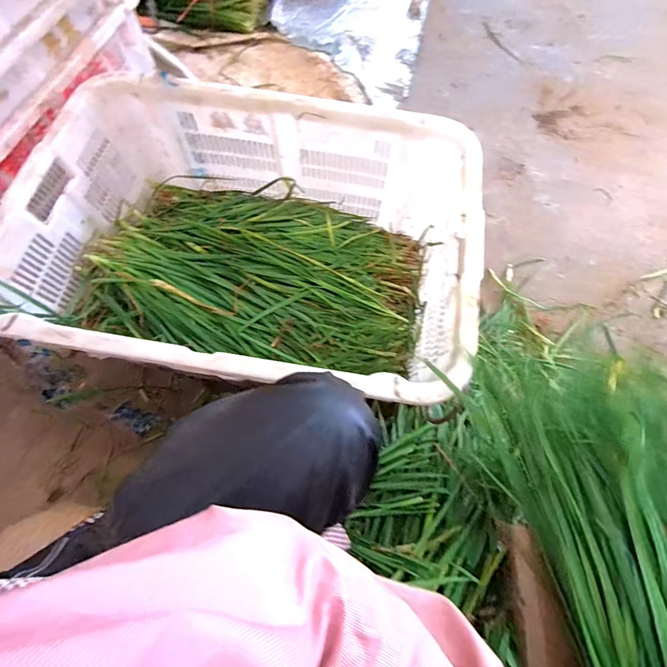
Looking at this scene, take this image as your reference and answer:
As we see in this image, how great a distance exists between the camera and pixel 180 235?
74.6 cm

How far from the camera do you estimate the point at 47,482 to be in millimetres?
786

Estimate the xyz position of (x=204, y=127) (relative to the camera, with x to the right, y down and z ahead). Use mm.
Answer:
(-245, -397, 706)

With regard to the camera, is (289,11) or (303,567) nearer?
(303,567)

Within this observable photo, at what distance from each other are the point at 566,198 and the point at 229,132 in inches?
33.69

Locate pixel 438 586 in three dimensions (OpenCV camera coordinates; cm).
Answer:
(12.3, 28.8, 47.4)

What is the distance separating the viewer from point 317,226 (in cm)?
79.3

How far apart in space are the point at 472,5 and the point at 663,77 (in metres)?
0.687

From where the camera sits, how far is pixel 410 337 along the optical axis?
2.394 feet

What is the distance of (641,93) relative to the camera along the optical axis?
1.144 m

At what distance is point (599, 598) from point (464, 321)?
296 millimetres

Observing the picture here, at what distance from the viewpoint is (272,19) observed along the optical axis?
118.2 centimetres

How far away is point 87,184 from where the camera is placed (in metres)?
0.670

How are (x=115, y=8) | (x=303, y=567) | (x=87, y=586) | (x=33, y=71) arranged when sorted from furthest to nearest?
(x=115, y=8), (x=33, y=71), (x=303, y=567), (x=87, y=586)

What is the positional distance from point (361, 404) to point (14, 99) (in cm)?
74.5

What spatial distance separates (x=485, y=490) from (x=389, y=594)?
0.977 feet

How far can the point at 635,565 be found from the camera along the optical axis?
0.360 m

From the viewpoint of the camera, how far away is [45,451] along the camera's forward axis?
0.798 m

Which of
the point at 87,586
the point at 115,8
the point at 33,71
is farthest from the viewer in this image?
the point at 115,8

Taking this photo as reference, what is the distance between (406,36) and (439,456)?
1.306m

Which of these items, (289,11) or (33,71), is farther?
(289,11)

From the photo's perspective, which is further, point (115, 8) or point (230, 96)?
point (115, 8)

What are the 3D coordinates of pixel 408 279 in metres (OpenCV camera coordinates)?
(0.158, -0.116, 0.783)
